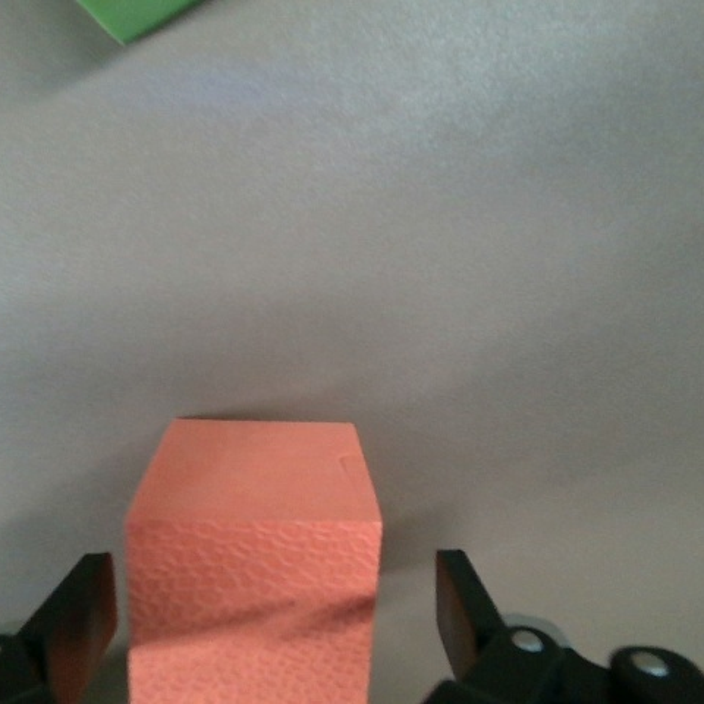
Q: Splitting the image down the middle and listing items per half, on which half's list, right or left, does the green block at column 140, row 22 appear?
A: left
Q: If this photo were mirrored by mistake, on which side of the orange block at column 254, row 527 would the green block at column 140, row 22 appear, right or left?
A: right
